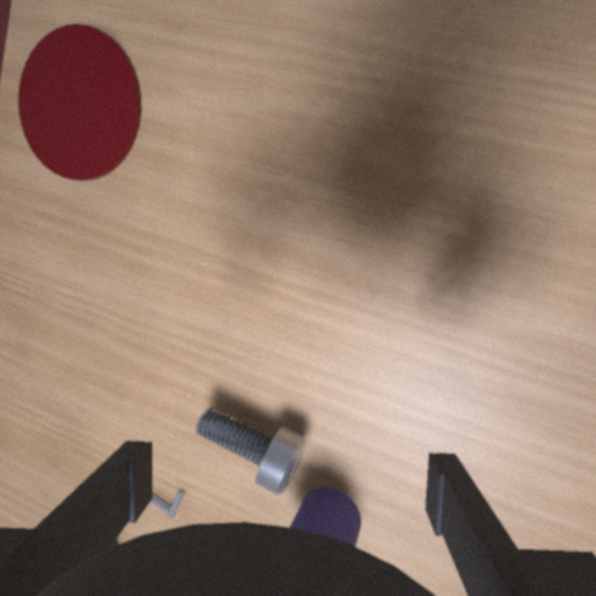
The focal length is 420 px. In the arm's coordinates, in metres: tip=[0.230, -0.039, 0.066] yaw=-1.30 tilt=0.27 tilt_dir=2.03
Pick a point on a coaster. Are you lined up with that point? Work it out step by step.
Coaster: pixel (80, 102)
Spot straight below the gripper: (354, 371)
Error right in the image ~ -0.195 m
Error up in the image ~ 0.165 m
Image right, in the arm's axes = (cos(yaw), sin(yaw)) = (cos(-1.30), sin(-1.30)) = (0.267, -0.964)
Image up, in the arm's axes = (-sin(yaw), cos(yaw)) = (0.964, 0.267)
Move = error right * image right + error up * image up = -0.195 * (0.267, -0.964) + 0.165 * (0.964, 0.267) = (0.107, 0.232) m
Goal = tip + move = (0.230, -0.039) + (0.107, 0.232) = (0.337, 0.193) m
Length of the move = sqrt(0.107**2 + 0.232**2) = 0.255 m
Lined up (within 0.02 m)? 0.255 >= 0.02, so no
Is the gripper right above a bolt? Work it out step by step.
Bolt: pixel (256, 447)
Spot straight below the gripper: (354, 371)
Error right in the image ~ -0.055 m
Error up in the image ~ -0.048 m
Image right, in the arm's axes = (cos(yaw), sin(yaw)) = (cos(-1.30), sin(-1.30)) = (0.267, -0.964)
Image up, in the arm's axes = (-sin(yaw), cos(yaw)) = (0.964, 0.267)
Move = error right * image right + error up * image up = -0.055 * (0.267, -0.964) + (-0.048) * (0.964, 0.267) = (-0.061, 0.040) m
Goal = tip + move = (0.230, -0.039) + (-0.061, 0.040) = (0.169, 0.001) m
Length of the move = sqrt((-0.061)**2 + 0.040**2) = 0.073 m
Lined up (within 0.02 m)? 0.073 >= 0.02, so no
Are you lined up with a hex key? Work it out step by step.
Hex key: pixel (167, 505)
Spot straight below the gripper: (354, 371)
Error right in the image ~ -0.135 m
Error up in the image ~ -0.119 m
Image right, in the arm's axes = (cos(yaw), sin(yaw)) = (cos(-1.30), sin(-1.30)) = (0.267, -0.964)
Image up, in the arm's axes = (-sin(yaw), cos(yaw)) = (0.964, 0.267)
Move = error right * image right + error up * image up = -0.135 * (0.267, -0.964) + (-0.119) * (0.964, 0.267) = (-0.151, 0.098) m
Goal = tip + move = (0.230, -0.039) + (-0.151, 0.098) = (0.079, 0.059) m
Length of the move = sqrt((-0.151)**2 + 0.098**2) = 0.180 m
Lined up (within 0.02 m)? 0.180 >= 0.02, so no
